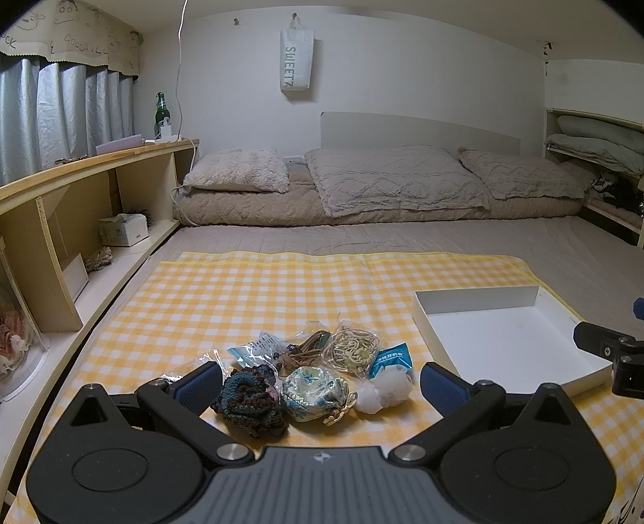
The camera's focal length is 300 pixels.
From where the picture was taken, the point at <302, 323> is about 524 millimetres away.
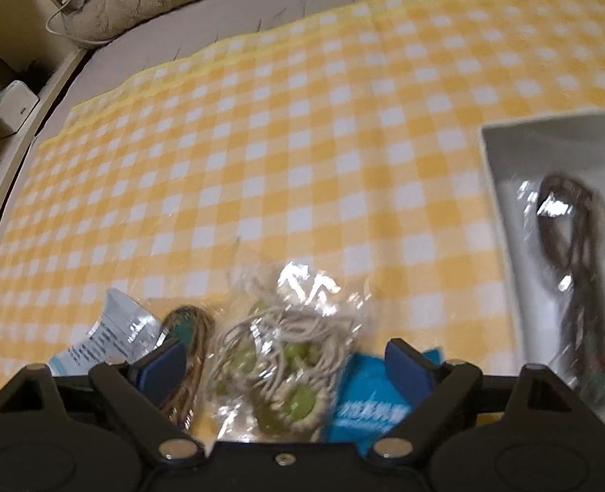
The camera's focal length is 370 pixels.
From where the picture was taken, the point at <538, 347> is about 150 millimetres away.
